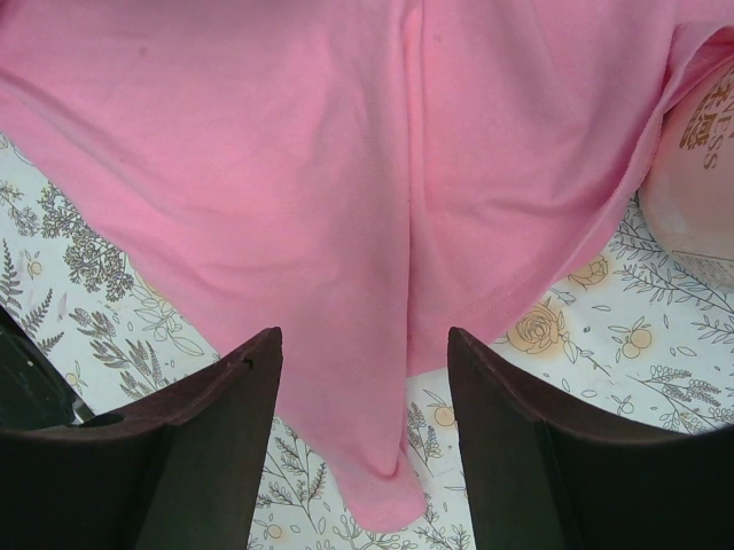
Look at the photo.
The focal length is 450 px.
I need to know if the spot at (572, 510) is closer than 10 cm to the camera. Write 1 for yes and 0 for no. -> 1
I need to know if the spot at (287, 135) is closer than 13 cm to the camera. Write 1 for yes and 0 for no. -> 0
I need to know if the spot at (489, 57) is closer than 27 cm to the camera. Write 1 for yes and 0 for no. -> 1
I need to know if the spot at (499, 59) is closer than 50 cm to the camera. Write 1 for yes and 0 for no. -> 1
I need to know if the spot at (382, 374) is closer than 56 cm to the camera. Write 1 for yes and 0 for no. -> 1
